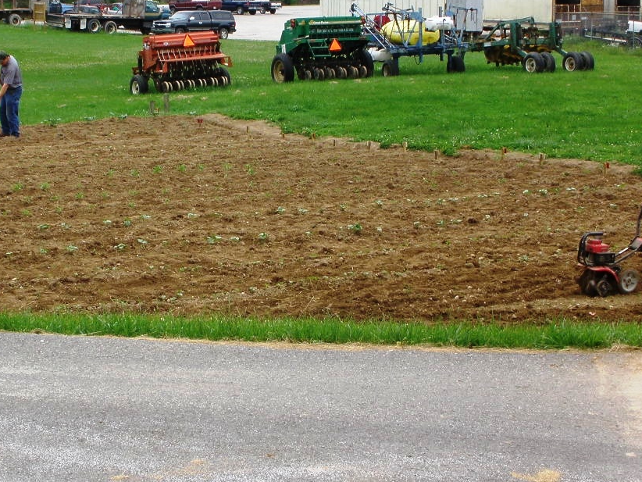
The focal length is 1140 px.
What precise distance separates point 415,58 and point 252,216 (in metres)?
25.6

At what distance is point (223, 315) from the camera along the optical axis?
9.86 meters

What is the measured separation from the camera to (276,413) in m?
6.63

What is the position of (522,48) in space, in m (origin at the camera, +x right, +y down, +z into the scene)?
(6.21, -5.96, 35.50)

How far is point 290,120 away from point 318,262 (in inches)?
508

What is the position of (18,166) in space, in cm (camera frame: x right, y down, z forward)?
(-500, -122, 1843)

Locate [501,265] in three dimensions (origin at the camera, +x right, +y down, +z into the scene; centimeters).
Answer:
(181, 24, 1166)

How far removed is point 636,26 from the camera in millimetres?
51205

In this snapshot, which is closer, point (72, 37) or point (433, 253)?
point (433, 253)

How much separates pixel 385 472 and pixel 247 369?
5.87 feet

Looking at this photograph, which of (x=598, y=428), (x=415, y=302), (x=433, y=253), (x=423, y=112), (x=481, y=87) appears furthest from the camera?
(x=481, y=87)

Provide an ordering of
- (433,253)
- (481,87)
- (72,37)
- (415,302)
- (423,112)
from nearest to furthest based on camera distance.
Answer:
(415,302) → (433,253) → (423,112) → (481,87) → (72,37)

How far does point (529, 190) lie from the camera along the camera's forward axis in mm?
16065

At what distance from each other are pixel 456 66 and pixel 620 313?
25.6m

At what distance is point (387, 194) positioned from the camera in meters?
15.9

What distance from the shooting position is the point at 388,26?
35814mm

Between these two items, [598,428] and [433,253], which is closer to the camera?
[598,428]

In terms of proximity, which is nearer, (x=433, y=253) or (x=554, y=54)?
(x=433, y=253)

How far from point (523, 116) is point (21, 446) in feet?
63.4

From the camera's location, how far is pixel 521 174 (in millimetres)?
17432

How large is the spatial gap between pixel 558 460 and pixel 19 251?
7.68 metres

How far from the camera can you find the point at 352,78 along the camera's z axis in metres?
33.9

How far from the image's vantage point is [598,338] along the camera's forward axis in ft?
27.3
